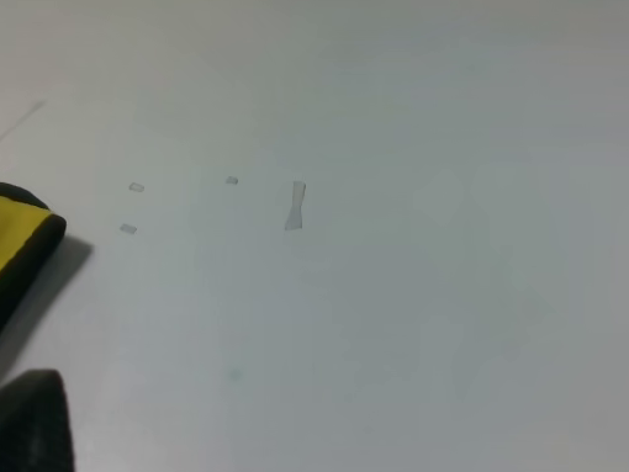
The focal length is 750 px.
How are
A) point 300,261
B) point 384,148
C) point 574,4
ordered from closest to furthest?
point 300,261, point 384,148, point 574,4

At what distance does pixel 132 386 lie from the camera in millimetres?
403

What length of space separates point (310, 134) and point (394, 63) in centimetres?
9.4

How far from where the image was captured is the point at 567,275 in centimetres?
42.0

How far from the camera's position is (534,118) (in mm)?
505

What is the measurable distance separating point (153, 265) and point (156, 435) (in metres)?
0.110

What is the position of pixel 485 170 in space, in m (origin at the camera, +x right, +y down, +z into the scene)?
(0.109, -0.042, 0.478)

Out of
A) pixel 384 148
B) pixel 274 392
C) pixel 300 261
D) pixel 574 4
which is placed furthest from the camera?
pixel 574 4

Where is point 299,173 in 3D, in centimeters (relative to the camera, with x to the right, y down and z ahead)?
(-1.0, -4.1, 49.3)

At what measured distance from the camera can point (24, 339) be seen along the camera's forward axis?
429mm

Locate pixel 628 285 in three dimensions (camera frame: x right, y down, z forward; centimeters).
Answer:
(17.2, 2.7, 41.2)

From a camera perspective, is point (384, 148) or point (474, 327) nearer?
point (474, 327)

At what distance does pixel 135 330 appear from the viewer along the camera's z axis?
425mm

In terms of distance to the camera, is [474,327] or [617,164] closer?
[474,327]

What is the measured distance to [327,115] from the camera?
527 mm

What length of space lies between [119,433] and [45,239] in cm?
11.8

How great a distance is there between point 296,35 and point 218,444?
0.337 metres

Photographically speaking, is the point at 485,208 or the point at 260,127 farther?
the point at 260,127

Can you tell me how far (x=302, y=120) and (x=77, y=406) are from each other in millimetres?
242

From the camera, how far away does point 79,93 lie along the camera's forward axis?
56.7 cm

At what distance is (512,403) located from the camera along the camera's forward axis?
14.73 inches

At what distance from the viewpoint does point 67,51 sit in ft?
1.971
